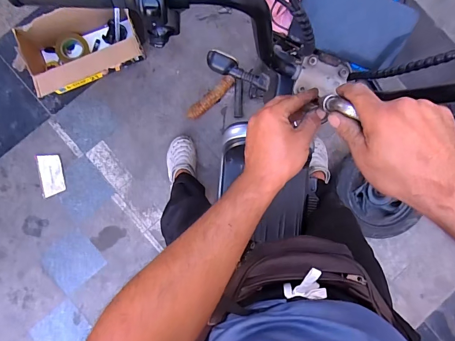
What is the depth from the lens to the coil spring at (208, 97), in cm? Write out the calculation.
Edge pixels: (189, 118), (233, 77)
Physical size across the view ≈ 24.7 cm
Apparent size = sqrt((233 - 189)^2 + (118 - 77)^2) = 60 px
Focal length ≈ 340 px
Distance from the camera = focal length * physical size / apparent size = 340 * 24.7 / 60 = 140.0 cm
